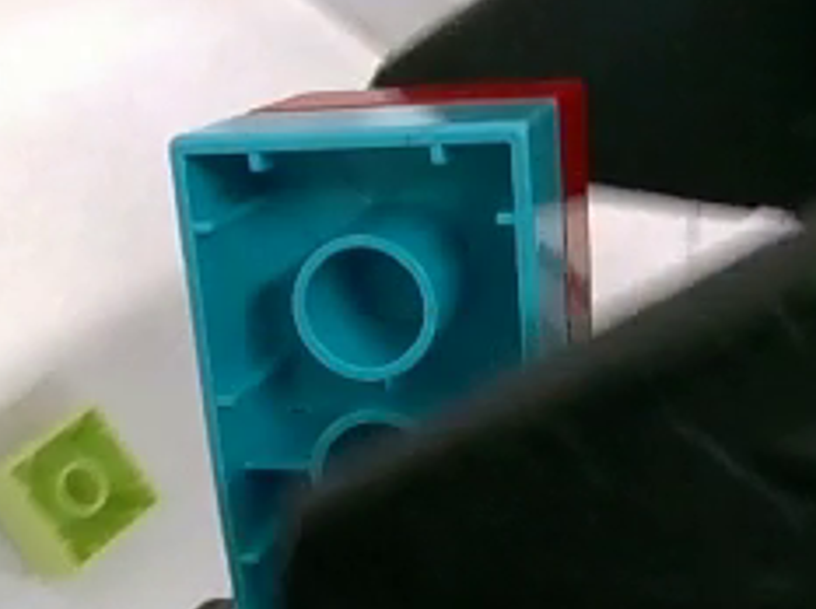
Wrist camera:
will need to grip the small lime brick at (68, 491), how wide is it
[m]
Approximately 0.035 metres.
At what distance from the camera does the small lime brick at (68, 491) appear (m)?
Approximately 0.341 metres.
